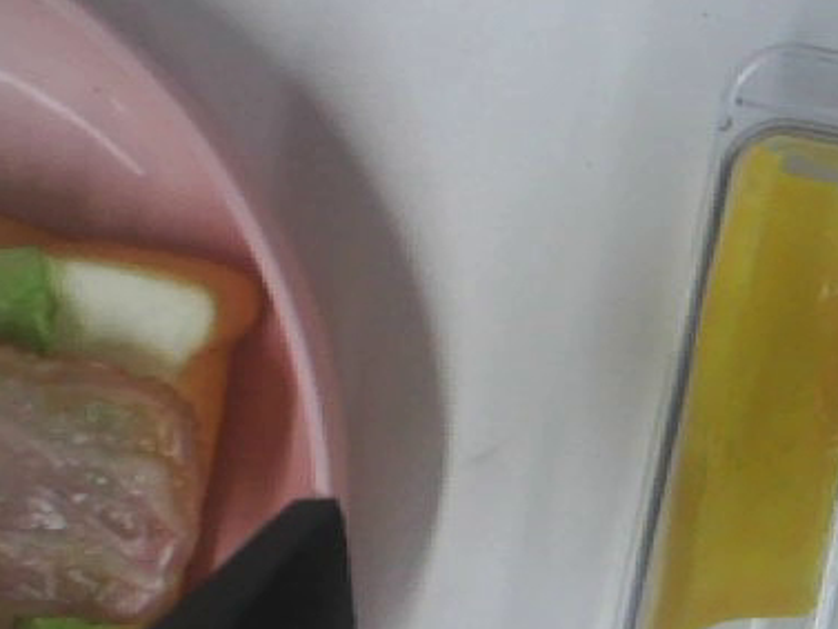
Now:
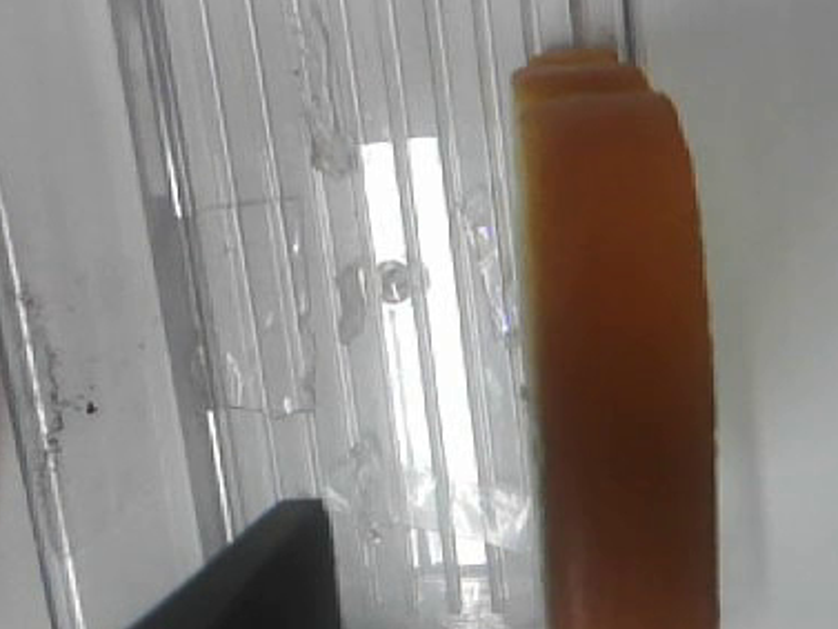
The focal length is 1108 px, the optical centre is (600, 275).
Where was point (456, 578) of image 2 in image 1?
out of view
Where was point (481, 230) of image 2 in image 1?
out of view
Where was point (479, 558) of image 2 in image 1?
out of view
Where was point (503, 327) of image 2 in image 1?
out of view
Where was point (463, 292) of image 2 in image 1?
out of view
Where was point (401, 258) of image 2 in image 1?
out of view
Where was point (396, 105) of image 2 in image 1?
out of view
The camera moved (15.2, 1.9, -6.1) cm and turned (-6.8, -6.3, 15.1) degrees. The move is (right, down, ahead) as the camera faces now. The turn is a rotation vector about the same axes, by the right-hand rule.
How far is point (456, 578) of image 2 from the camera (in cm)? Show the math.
Match in image 1: out of view, so can't triangulate
Estimated depth ≈ 28.1 cm
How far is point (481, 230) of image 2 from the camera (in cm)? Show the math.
Match in image 1: out of view, so can't triangulate
Estimated depth ≈ 26.1 cm
